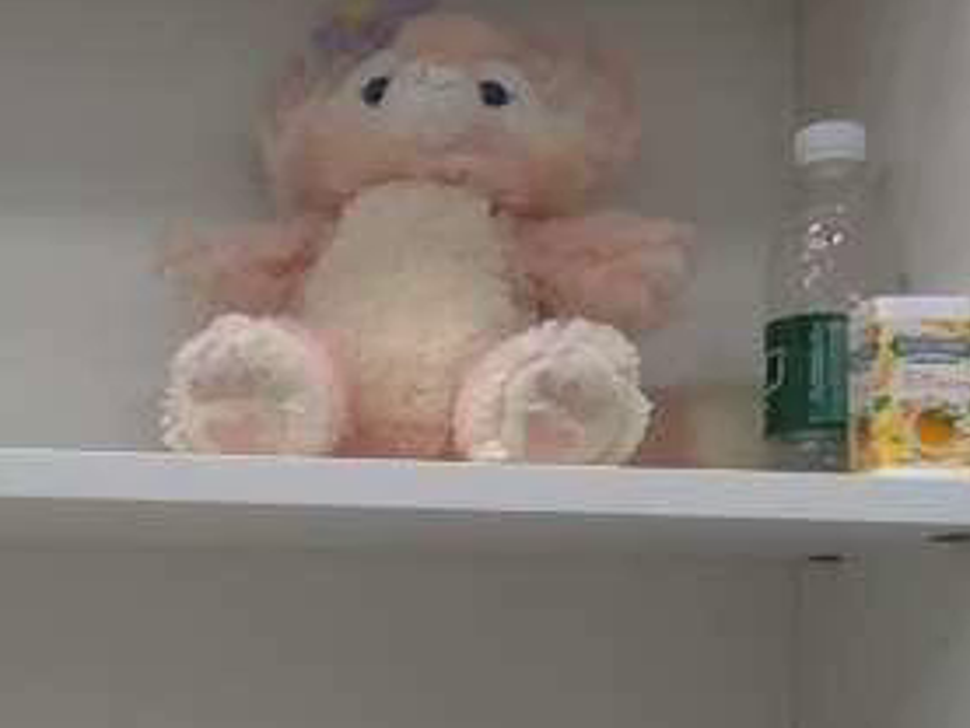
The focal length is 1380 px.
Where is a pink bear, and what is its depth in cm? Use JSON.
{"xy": [435, 306], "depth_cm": 61.9}
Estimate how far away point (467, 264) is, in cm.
63.4
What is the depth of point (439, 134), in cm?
64.9
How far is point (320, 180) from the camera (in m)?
0.674
